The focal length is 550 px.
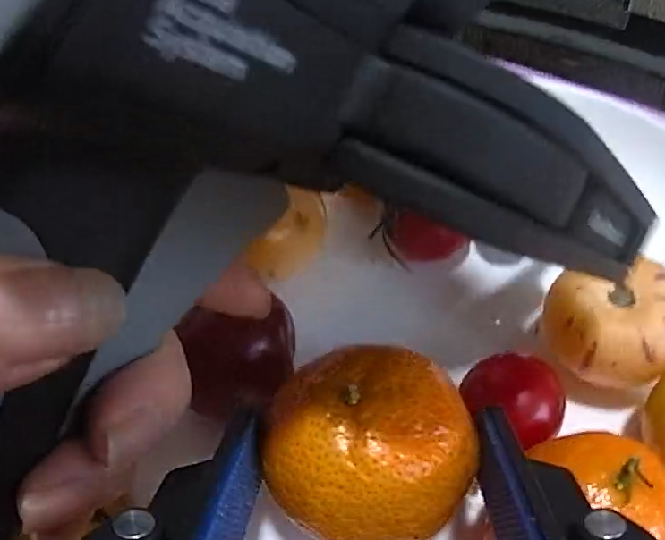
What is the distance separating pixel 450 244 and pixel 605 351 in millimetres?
68

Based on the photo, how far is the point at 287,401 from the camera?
0.112 metres

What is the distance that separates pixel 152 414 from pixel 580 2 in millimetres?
1330

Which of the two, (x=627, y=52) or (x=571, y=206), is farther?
(x=627, y=52)

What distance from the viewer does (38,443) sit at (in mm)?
80

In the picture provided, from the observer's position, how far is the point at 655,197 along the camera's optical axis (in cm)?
21.1

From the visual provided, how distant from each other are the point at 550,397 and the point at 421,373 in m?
0.043

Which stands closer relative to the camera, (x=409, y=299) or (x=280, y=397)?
(x=280, y=397)

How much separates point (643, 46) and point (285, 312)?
4.015 feet

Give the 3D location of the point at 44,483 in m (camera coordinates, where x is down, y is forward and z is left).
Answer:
(0.036, 0.081, 0.051)

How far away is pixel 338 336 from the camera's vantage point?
187mm

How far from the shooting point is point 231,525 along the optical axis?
88 millimetres

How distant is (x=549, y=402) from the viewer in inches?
5.14

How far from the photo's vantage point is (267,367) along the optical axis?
0.467 feet

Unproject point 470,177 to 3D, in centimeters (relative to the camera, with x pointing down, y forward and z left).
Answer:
(-1.1, 6.1, -1.6)

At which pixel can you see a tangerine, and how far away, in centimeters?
(370, 447), 10.0 centimeters

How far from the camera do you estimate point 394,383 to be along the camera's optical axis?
109mm

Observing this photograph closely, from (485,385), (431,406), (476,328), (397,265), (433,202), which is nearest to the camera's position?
(433,202)
